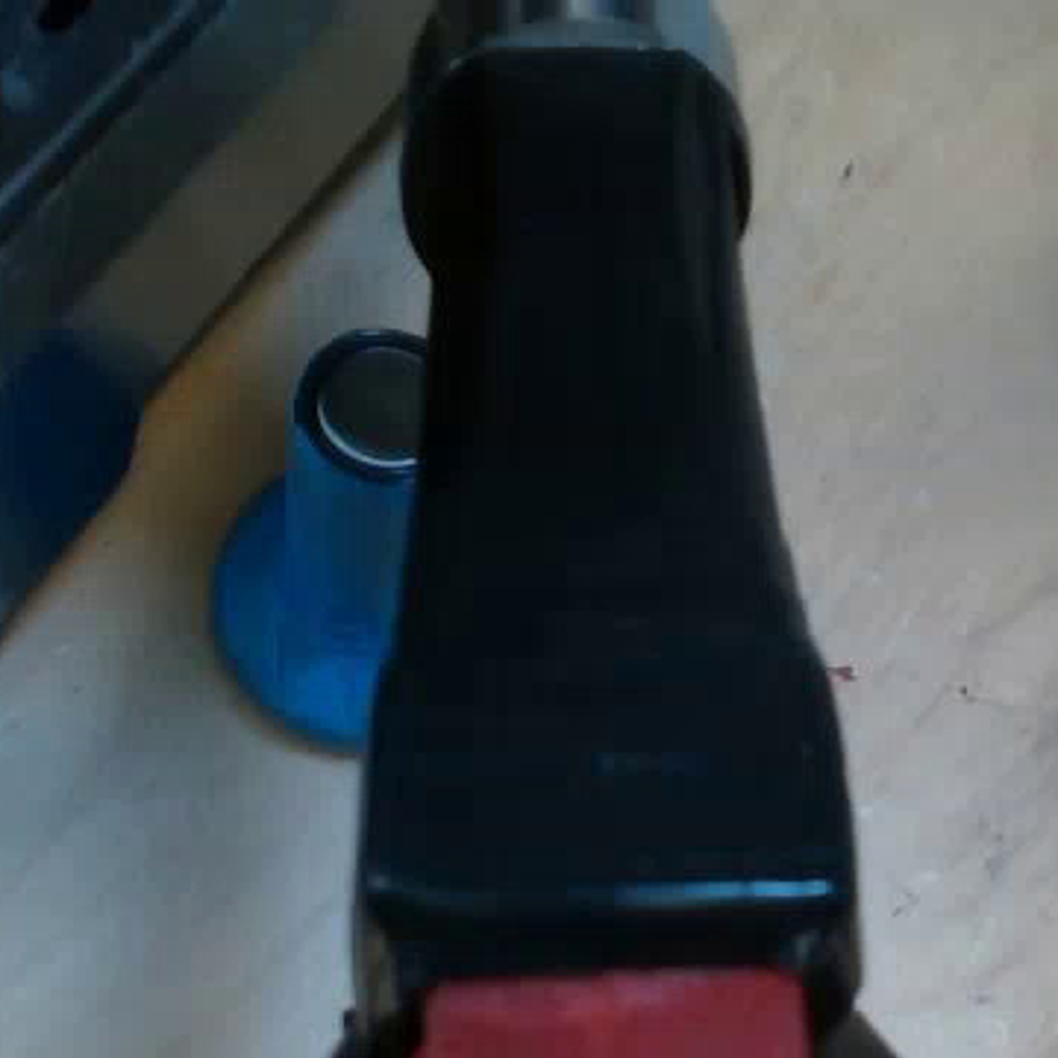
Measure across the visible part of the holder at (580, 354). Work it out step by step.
Physical size ~ 2.5 cm
Edge pixels: (374, 705), (833, 705)
Size in pixels = 833 - 374 = 459 px
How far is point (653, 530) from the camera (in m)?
0.105
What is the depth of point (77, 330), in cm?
25.9
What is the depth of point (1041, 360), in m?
0.335
